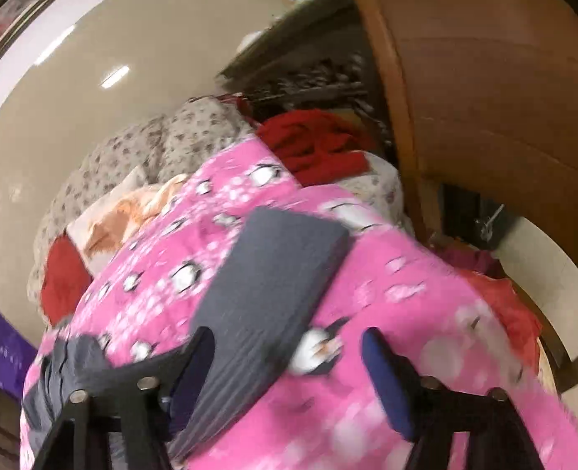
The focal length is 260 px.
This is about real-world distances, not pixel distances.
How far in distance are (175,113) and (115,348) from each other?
895mm

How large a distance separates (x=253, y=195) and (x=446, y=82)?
1.002 ft

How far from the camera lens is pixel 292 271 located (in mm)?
168

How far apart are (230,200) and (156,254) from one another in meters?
0.142

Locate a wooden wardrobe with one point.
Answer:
[489, 95]

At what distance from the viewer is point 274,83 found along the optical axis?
0.767m

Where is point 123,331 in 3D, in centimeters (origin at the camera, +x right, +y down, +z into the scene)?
(-22.1, 12.2, 27.2)

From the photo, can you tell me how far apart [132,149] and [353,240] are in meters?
0.939

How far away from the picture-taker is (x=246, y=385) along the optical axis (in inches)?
5.25

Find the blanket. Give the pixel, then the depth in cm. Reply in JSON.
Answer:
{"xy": [385, 303], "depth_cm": 12.6}

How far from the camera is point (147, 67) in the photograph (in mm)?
869

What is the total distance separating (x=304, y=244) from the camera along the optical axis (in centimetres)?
17.4

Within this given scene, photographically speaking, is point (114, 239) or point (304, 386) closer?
point (304, 386)

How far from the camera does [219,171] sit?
1.467 ft

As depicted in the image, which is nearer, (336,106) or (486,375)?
(486,375)

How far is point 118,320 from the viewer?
29.4 centimetres

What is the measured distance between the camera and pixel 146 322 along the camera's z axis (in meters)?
0.266

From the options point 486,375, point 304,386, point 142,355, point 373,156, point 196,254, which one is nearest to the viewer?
point 486,375

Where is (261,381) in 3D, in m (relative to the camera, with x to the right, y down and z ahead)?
(-0.016, 0.086, 0.133)
